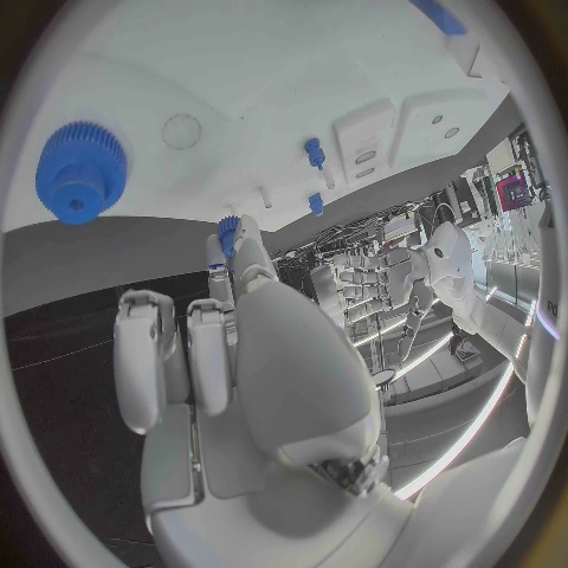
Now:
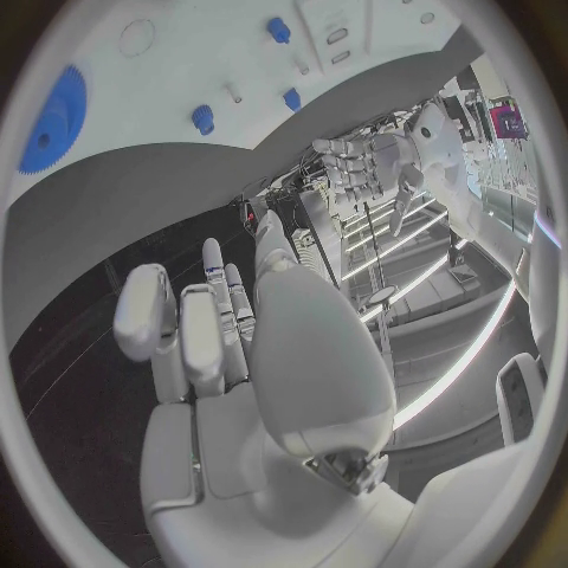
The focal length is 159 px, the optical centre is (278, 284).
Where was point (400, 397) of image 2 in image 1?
[392, 477]
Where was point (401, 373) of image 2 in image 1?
[395, 455]
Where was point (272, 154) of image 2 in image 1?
[290, 235]
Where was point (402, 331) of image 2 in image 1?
[400, 411]
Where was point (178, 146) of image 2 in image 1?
[207, 223]
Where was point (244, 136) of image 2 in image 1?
[267, 223]
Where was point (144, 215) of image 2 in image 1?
[165, 264]
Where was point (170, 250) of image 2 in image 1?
[180, 291]
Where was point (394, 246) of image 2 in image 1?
[397, 323]
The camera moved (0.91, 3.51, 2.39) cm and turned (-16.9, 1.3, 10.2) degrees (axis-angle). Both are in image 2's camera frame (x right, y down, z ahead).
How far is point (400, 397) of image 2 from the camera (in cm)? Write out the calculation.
Match in image 1: (392, 477)
Lens distortion: too large to triangulate
Depth ~ 205.8 cm
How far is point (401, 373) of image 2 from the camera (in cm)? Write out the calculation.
Match in image 1: (395, 455)
Lens distortion: too large to triangulate
Depth ~ 223.1 cm
